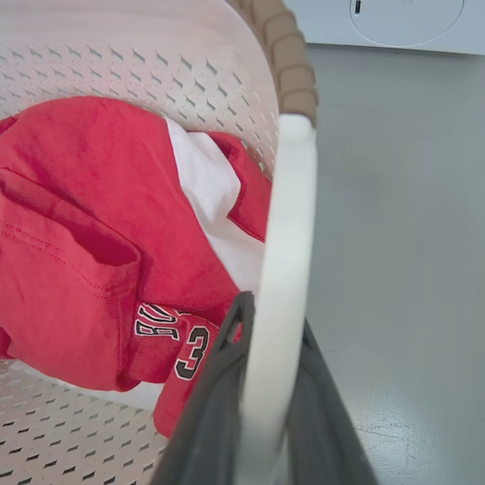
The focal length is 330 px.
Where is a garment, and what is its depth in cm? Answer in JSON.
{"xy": [93, 256], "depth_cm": 15.9}
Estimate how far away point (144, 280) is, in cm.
17.1
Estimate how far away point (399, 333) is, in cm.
21.5
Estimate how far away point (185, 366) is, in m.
0.17
